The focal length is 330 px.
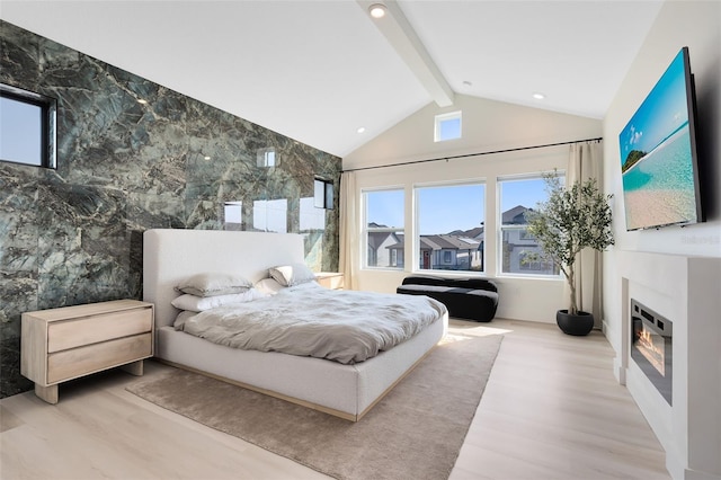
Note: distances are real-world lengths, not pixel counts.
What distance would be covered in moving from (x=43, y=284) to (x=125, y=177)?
3.71ft

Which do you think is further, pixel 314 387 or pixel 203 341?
pixel 203 341

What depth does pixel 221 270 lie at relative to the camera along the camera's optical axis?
3820 mm

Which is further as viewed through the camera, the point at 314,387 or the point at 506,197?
the point at 506,197

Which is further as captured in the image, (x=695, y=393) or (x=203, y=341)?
(x=203, y=341)

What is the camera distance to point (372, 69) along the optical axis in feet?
14.1

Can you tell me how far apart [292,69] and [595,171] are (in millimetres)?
4091

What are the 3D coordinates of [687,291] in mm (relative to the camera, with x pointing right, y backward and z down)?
(1521, -1550, 238)

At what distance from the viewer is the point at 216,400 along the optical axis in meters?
2.46

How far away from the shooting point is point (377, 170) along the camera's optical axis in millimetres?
6156

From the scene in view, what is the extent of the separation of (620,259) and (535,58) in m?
2.22

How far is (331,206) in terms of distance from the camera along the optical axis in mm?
6289

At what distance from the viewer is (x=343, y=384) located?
218 cm

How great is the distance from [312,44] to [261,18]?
0.64m

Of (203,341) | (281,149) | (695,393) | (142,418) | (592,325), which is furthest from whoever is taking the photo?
(281,149)

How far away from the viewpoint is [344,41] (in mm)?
3660

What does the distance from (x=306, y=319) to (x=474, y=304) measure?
2.83 metres

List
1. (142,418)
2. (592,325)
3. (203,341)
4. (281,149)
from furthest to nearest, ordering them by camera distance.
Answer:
1. (281,149)
2. (592,325)
3. (203,341)
4. (142,418)

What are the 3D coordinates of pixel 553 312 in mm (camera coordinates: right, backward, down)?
(2757, -4758, 1037)

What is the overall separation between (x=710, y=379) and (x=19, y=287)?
4325mm

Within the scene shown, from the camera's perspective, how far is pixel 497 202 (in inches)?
205

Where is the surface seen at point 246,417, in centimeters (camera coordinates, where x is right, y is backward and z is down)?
(-76, -221, 118)

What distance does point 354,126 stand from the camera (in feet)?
18.4
